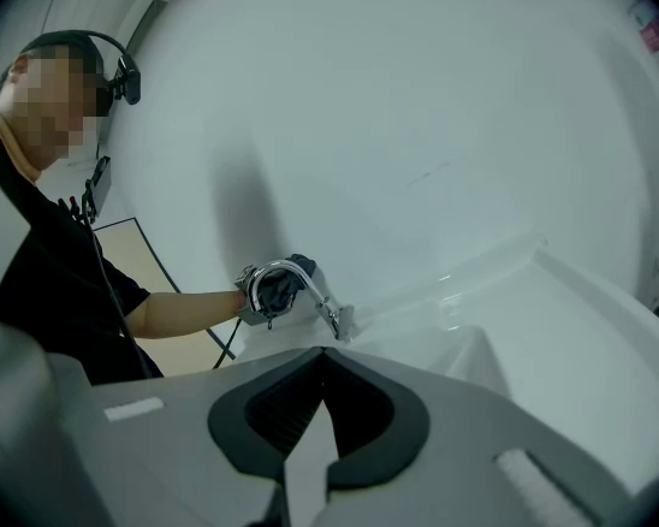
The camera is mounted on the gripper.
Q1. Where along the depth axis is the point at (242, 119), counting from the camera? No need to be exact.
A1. About 40 centimetres

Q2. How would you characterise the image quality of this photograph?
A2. The image shows wide-angle distortion, a cool greenish tint and dark corners.

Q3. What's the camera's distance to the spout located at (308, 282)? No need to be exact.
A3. About 43 centimetres

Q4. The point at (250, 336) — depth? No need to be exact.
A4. About 73 centimetres

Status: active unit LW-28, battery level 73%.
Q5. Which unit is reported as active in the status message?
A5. Unit LW-28

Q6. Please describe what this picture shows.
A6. A person in dark clothing, wearing a head-mounted device and with the face pixelated, reaches a gloved hand towards a chrome faucet over a white basin, with part of a gripper in the foreground.

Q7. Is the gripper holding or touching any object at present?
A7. No object is visibly held in the gripper.

